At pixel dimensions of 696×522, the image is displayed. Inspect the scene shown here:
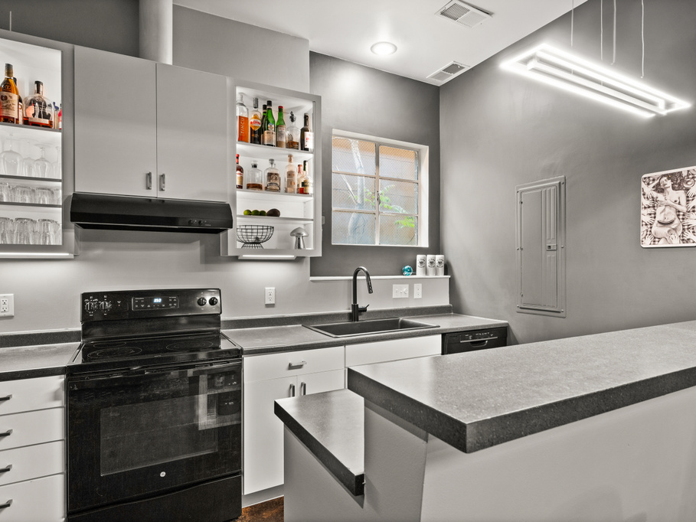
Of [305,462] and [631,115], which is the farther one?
[631,115]

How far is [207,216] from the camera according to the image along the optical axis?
2380 mm

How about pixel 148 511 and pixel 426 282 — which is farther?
pixel 426 282

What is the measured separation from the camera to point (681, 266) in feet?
7.10

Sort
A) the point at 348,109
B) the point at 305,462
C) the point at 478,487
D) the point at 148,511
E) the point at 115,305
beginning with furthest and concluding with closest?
the point at 348,109 > the point at 115,305 > the point at 148,511 > the point at 305,462 > the point at 478,487

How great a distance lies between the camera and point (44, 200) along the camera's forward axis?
7.12 ft

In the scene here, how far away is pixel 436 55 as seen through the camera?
3296mm

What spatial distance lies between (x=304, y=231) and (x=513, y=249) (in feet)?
5.26

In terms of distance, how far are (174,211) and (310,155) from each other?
3.39 feet

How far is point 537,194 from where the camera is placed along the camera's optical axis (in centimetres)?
297

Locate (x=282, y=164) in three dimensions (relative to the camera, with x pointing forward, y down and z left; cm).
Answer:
(298, -71, 48)

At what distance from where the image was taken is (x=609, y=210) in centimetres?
251

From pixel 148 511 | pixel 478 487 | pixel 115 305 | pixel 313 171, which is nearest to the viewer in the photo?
pixel 478 487

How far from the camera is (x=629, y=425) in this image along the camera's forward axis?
950 mm

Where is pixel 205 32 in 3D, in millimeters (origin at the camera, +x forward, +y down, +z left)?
(2755, -1539, 960)

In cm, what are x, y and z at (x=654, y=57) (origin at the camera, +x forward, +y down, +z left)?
(230, -114, -172)

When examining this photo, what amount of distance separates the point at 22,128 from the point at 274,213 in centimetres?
141

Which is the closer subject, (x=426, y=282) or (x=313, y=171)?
(x=313, y=171)

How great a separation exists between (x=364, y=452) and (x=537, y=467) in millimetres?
339

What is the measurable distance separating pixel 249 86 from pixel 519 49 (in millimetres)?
2061

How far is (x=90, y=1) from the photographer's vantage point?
2.48 metres

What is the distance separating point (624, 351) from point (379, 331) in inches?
91.0

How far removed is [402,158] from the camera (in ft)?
12.4
